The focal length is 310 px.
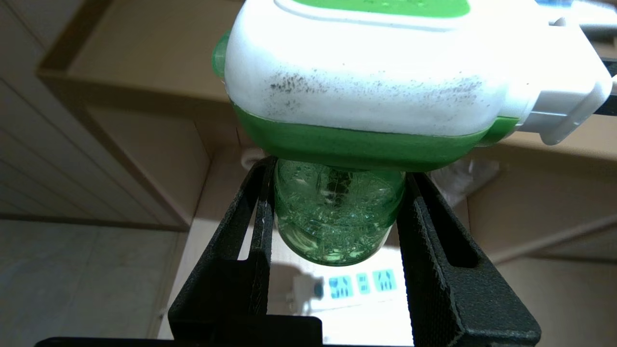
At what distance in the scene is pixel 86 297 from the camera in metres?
1.21

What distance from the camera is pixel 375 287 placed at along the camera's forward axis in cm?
49.0

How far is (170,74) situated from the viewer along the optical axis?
9.89 inches

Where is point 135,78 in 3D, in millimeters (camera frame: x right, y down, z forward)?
(-139, -80, 247)

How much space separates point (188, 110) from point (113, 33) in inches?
4.77

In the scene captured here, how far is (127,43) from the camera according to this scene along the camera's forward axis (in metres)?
0.26

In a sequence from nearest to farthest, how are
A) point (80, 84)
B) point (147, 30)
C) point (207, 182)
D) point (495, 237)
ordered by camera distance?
point (80, 84) < point (147, 30) < point (495, 237) < point (207, 182)

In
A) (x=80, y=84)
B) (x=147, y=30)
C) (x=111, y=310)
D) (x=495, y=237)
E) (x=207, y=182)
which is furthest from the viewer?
(x=111, y=310)

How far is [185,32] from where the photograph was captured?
0.892ft

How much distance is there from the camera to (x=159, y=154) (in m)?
0.37

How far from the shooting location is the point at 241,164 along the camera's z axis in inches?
22.46

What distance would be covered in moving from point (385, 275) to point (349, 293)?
6.7cm

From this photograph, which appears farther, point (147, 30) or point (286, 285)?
point (286, 285)

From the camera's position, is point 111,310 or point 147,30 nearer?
point 147,30

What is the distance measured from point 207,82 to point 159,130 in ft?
0.48

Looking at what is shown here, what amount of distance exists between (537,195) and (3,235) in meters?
1.76

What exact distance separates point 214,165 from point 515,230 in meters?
0.48

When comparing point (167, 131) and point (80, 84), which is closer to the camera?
point (80, 84)

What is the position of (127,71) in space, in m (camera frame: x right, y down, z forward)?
(-0.146, -0.087, 0.250)

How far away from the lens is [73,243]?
1.24 metres

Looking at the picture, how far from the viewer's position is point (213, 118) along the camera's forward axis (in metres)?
0.23

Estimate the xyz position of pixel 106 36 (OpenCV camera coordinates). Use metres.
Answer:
(-0.175, -0.123, 0.266)

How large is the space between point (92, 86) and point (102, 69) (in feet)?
0.16
